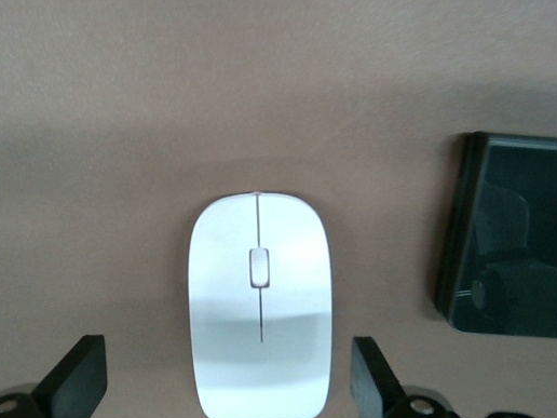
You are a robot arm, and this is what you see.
how far away is the spot at <345, 18> from the camera in this shot
Use cm.
Around 15.7 cm.
Is the spot at <98, 210> nearer the camera than the spot at <70, 367> is? Yes or no?
No.
Quick one: depth of the spot at <32, 366> (cm)?
Around 19.0 cm.
I want to know how far the spot at <384, 151> is from the camera. Use cm.
Around 17.2 cm.
Depth of the spot at <421, 65> from the viewer (cm)?
Around 16.4 cm.
